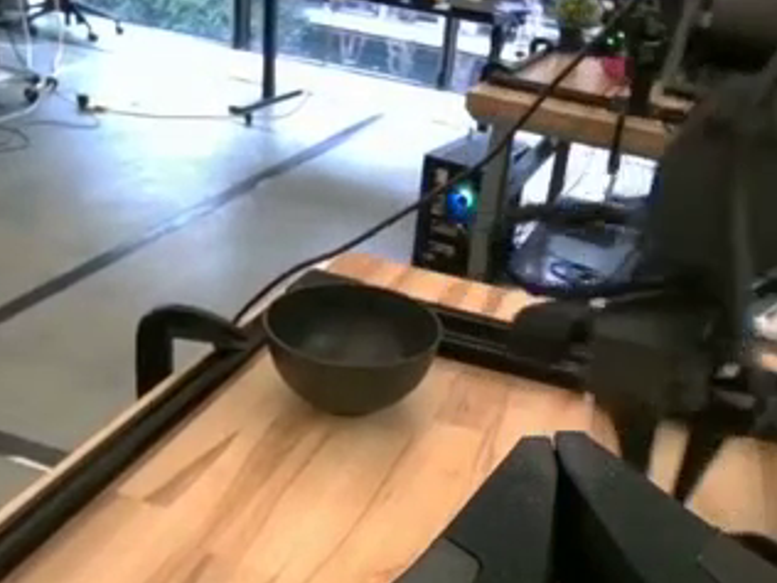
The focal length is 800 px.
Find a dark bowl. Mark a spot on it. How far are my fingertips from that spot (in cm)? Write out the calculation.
Where the fingertips would meet: pixel (548, 469), depth ≈ 11.0 cm
Dark bowl: pixel (355, 335), depth ≈ 73.4 cm
Ahead = object depth − fingertip depth = 73.4 − 11.0 = 62.4 cm
Right of the fingertips ≈ -12.0 cm
Down from the fingertips ≈ -1.3 cm
Straight-line distance = √(ahead² + right² + down²) = √(62.4² + (-12.0)² + (-1.3)²) = 63.6 cm
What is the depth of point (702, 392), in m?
0.359
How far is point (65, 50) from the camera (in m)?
5.177
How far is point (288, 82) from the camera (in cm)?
520.2
